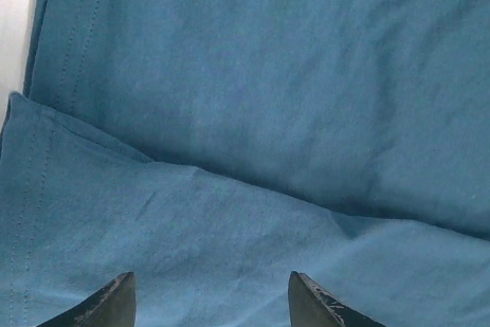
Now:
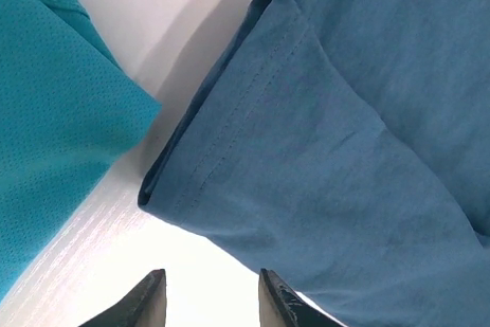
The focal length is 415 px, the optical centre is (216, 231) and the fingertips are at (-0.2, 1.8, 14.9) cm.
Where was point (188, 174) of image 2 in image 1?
[7, 289]
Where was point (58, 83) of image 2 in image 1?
out of view
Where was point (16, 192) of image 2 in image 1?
out of view
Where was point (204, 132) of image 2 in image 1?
out of view
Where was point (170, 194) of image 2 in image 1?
out of view
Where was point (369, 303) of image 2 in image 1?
[256, 322]
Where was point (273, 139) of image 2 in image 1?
[69, 234]
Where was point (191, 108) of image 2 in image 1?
out of view
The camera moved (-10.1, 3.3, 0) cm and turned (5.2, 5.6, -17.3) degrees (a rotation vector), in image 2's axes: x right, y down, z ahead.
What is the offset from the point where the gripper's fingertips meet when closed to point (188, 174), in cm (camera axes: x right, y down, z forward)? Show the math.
Same point in image 1: (7, 289)
Lens distortion: small
Corrected for the turn = (7, 289) rotated by (-5.2, -5.6, 17.3) degrees = (-63, 256)
Disparity in x = -63 - 188 = -251 px
Pixels from centre = -63 - 216 = -279 px
Depth = (focal length * move right - pixels from centre * move ahead) / disparity = (415 * (-10.1) - (-279) * 0) / (-251) = (-4191.5 - 0) / (-251) = -4191.5 / (-251) = 16.7 cm
Right of the camera = (x - centre x) * depth / focal length = (188 - 216) * 16.7 / 415 = -1.1 cm
Down from the camera = (y - centre y) * depth / focal length = (174 - 231) * 16.7 / 415 = -2.3 cm
Offset = (right, down, depth) - fingertips = (-1.1, -2.3, 16.7) - (-0.2, 1.8, 14.9) = (-0.9, -4.1, 1.8) cm
If I closed now, would that point be between the fingertips? no
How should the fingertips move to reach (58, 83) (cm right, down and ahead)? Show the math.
Same point in image 1: out of view, so can't triangulate
Depth ≈ 14.0 cm
Right of the camera = (x - centre x) * depth / focal length = (58 - 216) * 14.0 / 415 = -5.3 cm
Down from the camera = (y - centre y) * depth / focal length = (83 - 231) * 14.0 / 415 = -5.0 cm
Offset = (right, down, depth) - fingertips = (-5.3, -5.0, 14.0) - (-0.2, 1.8, 14.9) = (-5.1, -6.8, -0.9) cm
If I closed now, would that point be between the fingertips? no
